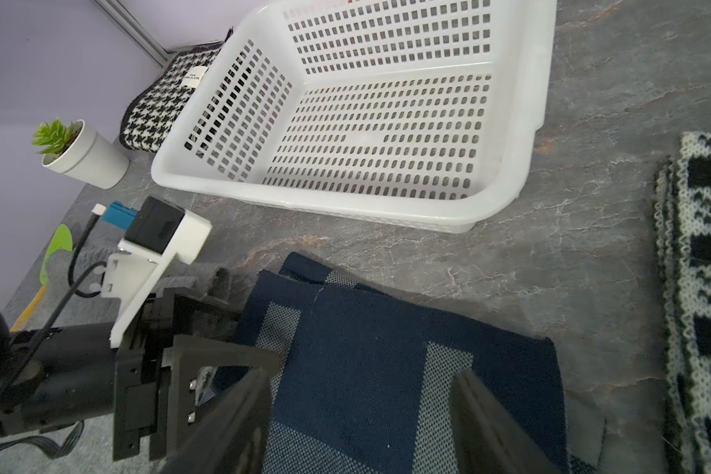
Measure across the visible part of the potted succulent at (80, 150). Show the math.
Actual size ≈ 8.3 cm
Opposite edges: (71, 176), (89, 127)
Size in pixels = √((89 − 71)² + (176 − 127)²) = 52 px
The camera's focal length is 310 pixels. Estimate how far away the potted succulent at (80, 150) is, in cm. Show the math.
Distance = focal length × actual size ÷ size in pixels = 310 × 8.3 ÷ 52 = 49.5 cm
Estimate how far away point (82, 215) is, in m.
0.556
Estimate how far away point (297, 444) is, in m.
0.222
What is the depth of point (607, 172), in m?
0.247
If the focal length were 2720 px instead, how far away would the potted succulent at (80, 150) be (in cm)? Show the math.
Distance = focal length × actual size ÷ size in pixels = 2720 × 8.3 ÷ 52 = 434.2 cm
